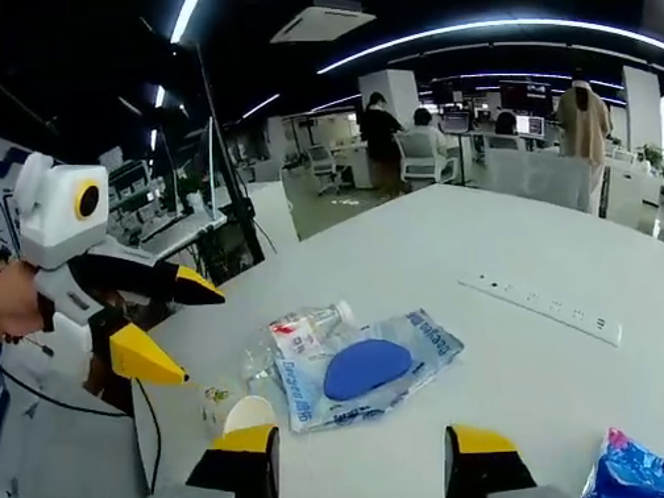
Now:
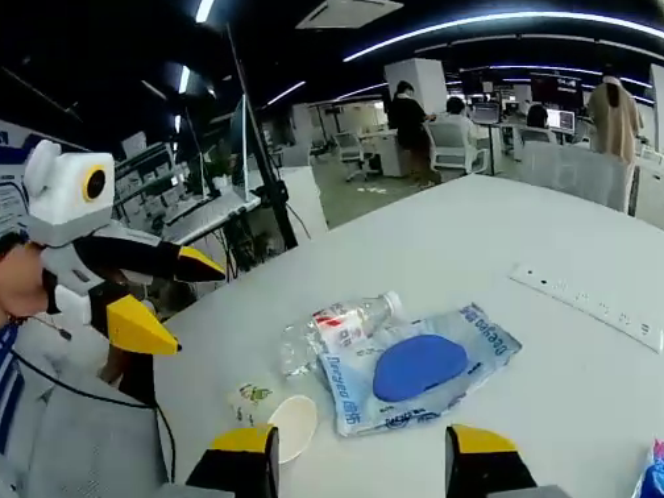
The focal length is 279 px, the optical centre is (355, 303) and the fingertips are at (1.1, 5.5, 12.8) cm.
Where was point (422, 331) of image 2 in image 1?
[370, 336]
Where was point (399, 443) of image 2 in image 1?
[348, 438]
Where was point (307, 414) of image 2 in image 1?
[262, 413]
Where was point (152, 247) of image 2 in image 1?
[148, 267]
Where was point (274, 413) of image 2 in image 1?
[231, 411]
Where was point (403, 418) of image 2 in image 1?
[350, 415]
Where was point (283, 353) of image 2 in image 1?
[244, 360]
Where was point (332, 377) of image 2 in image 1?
[287, 380]
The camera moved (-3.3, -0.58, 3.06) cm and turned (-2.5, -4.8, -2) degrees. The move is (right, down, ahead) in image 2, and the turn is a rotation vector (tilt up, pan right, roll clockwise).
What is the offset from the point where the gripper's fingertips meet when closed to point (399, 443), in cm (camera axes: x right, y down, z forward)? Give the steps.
Match in image 1: (348, 438)
Lens distortion: too large to triangulate
Estimated depth ≈ 24.0 cm
Right of the camera ≈ 4.3 cm
Down from the camera ≈ 13.4 cm
Offset = (right, down, depth) - fingertips = (4.3, 13.4, 24.0) - (1.1, 5.5, 12.8) = (3.2, 7.9, 11.2) cm
Between the fingers? no
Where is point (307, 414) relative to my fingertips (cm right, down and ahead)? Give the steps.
Match in image 1: (262, 413)
Lens distortion: too large to triangulate
Estimated depth ≈ 27.7 cm
Right of the camera ≈ -5.1 cm
Down from the camera ≈ 11.8 cm
Offset = (right, down, depth) - fingertips = (-5.1, 11.8, 27.7) - (1.1, 5.5, 12.8) = (-6.2, 6.3, 14.9) cm
Between the fingers? no
